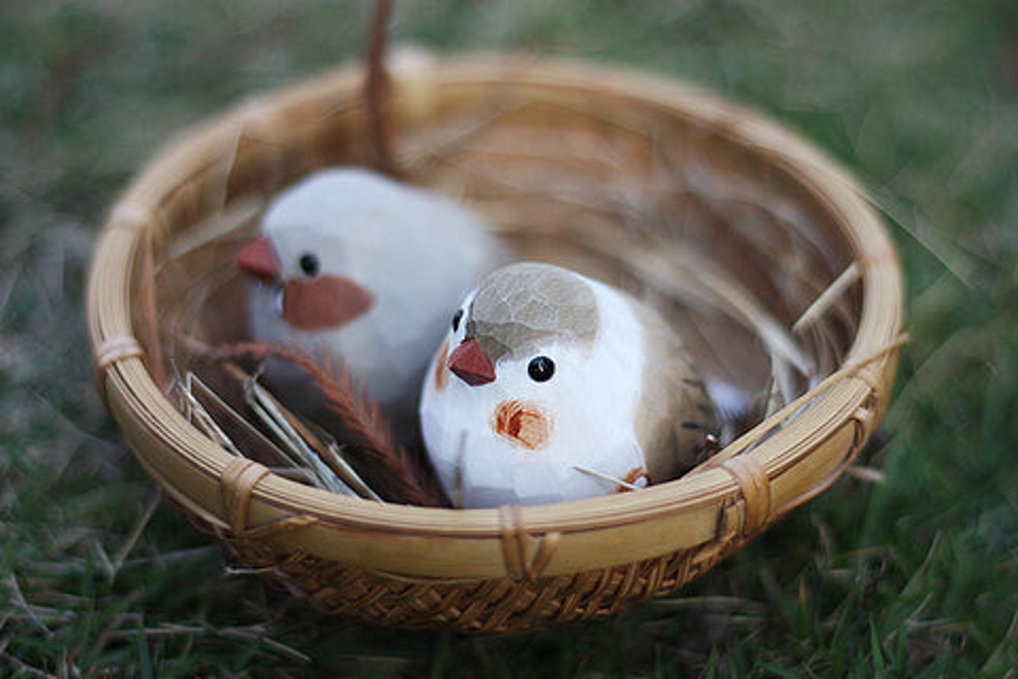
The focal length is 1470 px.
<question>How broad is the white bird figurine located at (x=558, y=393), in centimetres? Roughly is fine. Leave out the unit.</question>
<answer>5</answer>
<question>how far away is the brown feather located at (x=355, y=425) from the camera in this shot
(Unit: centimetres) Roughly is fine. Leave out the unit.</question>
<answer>30</answer>
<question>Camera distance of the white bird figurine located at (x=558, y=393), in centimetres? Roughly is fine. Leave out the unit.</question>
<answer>29</answer>
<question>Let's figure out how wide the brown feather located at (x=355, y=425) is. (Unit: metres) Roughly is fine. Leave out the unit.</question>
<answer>0.01</answer>
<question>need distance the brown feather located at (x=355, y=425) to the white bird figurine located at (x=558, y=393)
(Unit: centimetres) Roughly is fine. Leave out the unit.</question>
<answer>4</answer>
